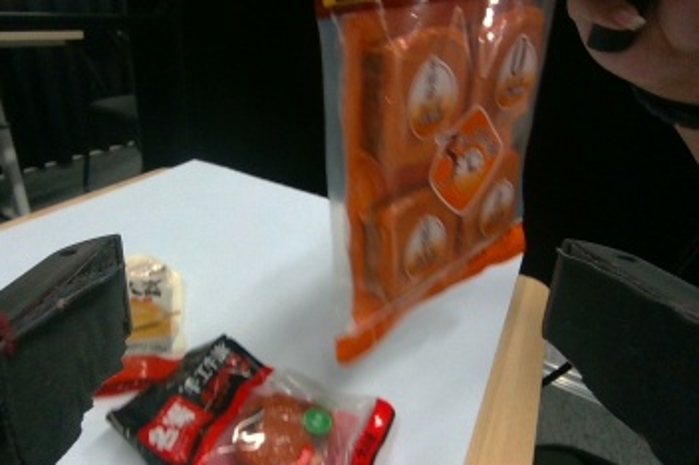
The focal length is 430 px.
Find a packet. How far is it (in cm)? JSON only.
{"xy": [239, 420], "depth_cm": 25.8}
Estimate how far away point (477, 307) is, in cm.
40.9
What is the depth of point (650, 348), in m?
0.068
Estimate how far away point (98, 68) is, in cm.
228.3
